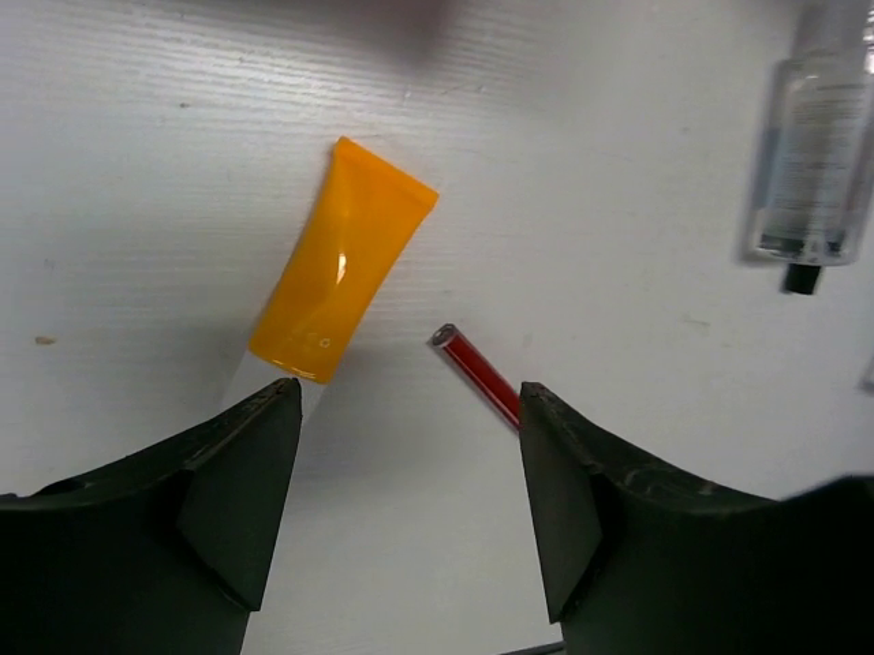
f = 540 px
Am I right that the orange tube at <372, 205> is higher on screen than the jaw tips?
Yes.
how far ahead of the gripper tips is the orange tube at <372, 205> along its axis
Roughly 8.7 cm.
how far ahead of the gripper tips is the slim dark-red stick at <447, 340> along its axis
Roughly 6.5 cm.
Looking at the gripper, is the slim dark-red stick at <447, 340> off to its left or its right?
Pretty sure it's right.
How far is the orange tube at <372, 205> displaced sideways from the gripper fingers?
Around 1.6 cm left.
